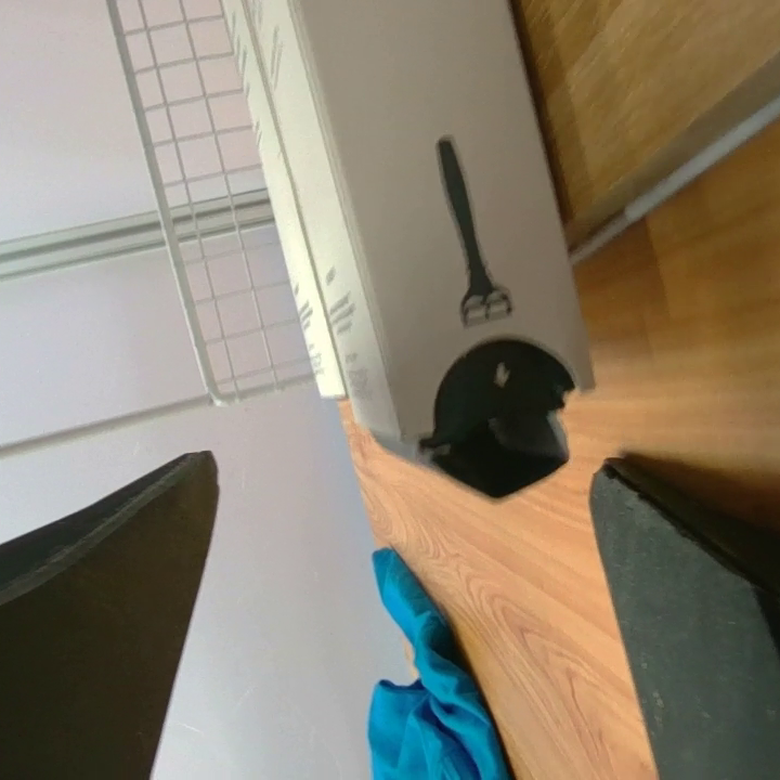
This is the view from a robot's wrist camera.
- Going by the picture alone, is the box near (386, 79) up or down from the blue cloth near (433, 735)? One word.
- Up.
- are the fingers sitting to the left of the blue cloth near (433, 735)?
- Yep.
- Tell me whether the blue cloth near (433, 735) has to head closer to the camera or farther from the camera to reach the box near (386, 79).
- Closer.
